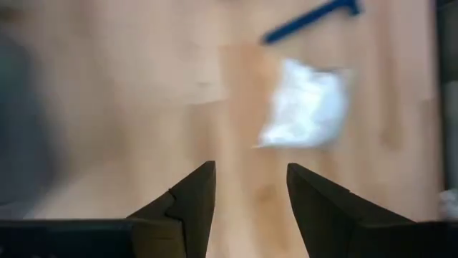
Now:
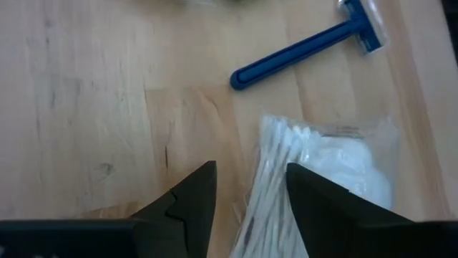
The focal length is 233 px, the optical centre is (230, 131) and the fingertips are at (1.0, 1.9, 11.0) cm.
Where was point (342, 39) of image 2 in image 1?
[332, 9]
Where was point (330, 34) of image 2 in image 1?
[324, 7]
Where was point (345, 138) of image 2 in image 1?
[327, 73]
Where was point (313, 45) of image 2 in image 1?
[312, 16]
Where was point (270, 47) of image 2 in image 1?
[285, 13]
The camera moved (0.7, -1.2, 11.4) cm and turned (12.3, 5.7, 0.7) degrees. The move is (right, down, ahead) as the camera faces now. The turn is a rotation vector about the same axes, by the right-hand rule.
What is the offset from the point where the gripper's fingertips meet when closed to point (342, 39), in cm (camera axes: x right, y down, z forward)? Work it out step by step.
In image 1: (332, 9)
Lens distortion: small
Corrected for the turn = (332, 9) rotated by (-12.3, -5.7, -0.7) degrees = (297, 69)
Parallax in x = 297 - 342 = -45 px
Pixels from centre = 297 - 230 = 67 px
Depth = (focal length × move right - pixels from centre × move ahead) / parallax = (233 × 0.7 - 67 × 11.4) / (-45) = (163.1 - 763.8) / (-45) = -600.7 / (-45) = 13.3 cm
Right of the camera = (x - centre x) × depth / focal length = (342 - 230) × 13.3 / 233 = 6.4 cm
Down from the camera = (y - centre y) × depth / focal length = (39 - 131) × 13.3 / 233 = -5.3 cm
Offset = (right, down, depth) - fingertips = (6.4, -5.3, 13.3) - (1.0, 1.9, 11.0) = (5.4, -7.2, 2.3) cm
Between the fingers? no
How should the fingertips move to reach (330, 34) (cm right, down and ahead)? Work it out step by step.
In image 1: (324, 7)
Lens distortion: small
Corrected for the turn = (324, 7) rotated by (-12.3, -5.7, -0.7) degrees = (290, 67)
Parallax in x = 290 - 330 = -40 px
Pixels from centre = 290 - 230 = 60 px
Depth = (focal length × move right - pixels from centre × move ahead) / parallax = (233 × 0.7 - 60 × 11.4) / (-40) = (163.1 - 684) / (-40) = -520.9 / (-40) = 13.0 cm
Right of the camera = (x - centre x) × depth / focal length = (330 - 230) × 13.0 / 233 = 5.6 cm
Down from the camera = (y - centre y) × depth / focal length = (34 - 131) × 13.0 / 233 = -5.4 cm
Offset = (right, down, depth) - fingertips = (5.6, -5.4, 13.0) - (1.0, 1.9, 11.0) = (4.6, -7.3, 2.0) cm
Between the fingers? no
